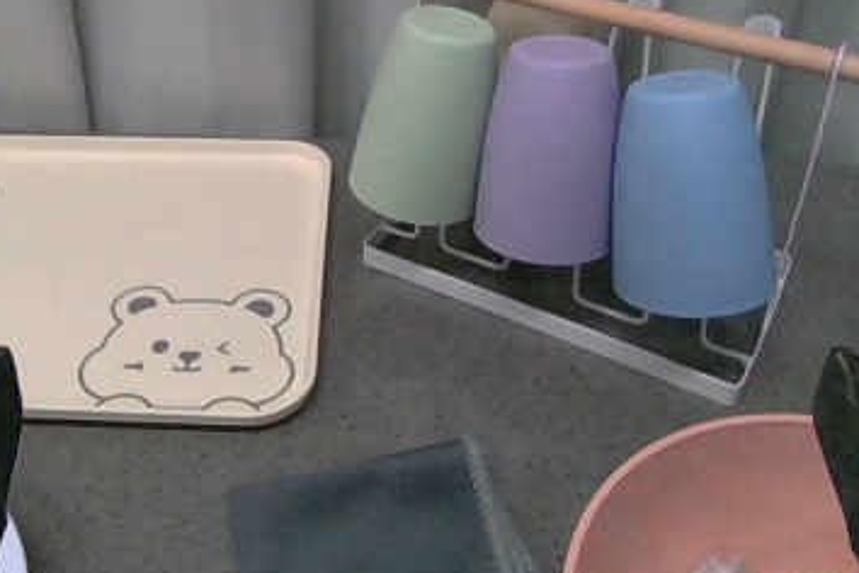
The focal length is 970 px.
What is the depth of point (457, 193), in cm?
53.8
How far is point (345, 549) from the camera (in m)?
0.418
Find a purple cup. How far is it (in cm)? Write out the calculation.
Pixel: (547, 166)
Opposite edges: (539, 262), (556, 34)
Apparent size = sqrt((556 - 539)^2 + (262 - 34)^2) = 229 px
Real size: about 11.8 cm
Depth = focal length * real size / apparent size = 970 * 11.8 / 229 = 50.0 cm
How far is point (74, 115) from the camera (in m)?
0.759
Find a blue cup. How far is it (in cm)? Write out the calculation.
Pixel: (692, 253)
Opposite edges: (693, 71), (693, 316)
Apparent size = 316 - 71 = 245 px
Real size: about 11.7 cm
Depth = focal length * real size / apparent size = 970 * 11.7 / 245 = 46.3 cm
